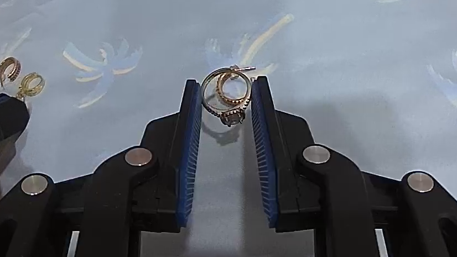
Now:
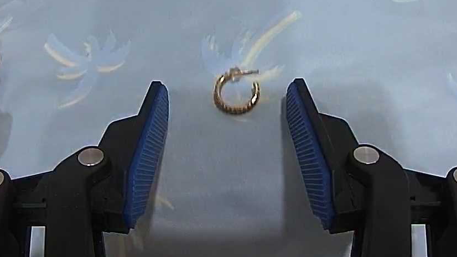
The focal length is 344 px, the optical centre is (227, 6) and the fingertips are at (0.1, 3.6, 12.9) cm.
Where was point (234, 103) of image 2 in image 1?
[234, 97]
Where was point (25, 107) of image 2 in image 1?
[46, 109]
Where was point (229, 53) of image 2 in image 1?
[229, 53]
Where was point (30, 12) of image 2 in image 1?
[48, 23]
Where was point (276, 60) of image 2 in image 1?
[271, 58]
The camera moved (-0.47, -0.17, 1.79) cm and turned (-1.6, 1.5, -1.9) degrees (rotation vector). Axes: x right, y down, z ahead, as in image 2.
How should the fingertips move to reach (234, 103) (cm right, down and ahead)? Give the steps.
Same point in image 1: (234, 97)
Lens distortion: small
Corrected for the turn = (234, 97) rotated by (1.6, -1.5, 1.9) degrees = (222, 87)
Disparity in y = 87 - 103 = -16 px
Pixels from centre = 87 - 6 = 81 px
Depth = (focal length * move down - pixels from centre * move ahead) / disparity = (344 * (-0.17) - 81 * 1.79) / (-16) = (-58.48 - 144.99) / (-16) = -203.47 / (-16) = 12.7 cm
Right of the camera = (x - centre x) * depth / focal length = (234 - 227) * 12.7 / 344 = 0.3 cm
Down from the camera = (y - centre y) * depth / focal length = (103 - 6) * 12.7 / 344 = 3.6 cm
Offset = (right, down, depth) - fingertips = (0.3, 3.6, 12.7) - (0.1, 3.6, 12.9) = (0.2, 0.0, -0.2) cm
Is that point where the fingertips would close? yes
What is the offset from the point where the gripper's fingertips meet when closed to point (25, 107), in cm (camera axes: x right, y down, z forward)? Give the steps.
Same point in image 1: (46, 109)
Lens distortion: too large to triangulate
Depth by eye ≈ 14.1 cm
Right of the camera ≈ -9.8 cm
Down from the camera ≈ 4.9 cm
Offset = (right, down, depth) - fingertips = (-9.8, 4.9, 14.1) - (0.1, 3.6, 12.9) = (-9.9, 1.3, 1.2) cm
Is that point where the fingertips would close? no
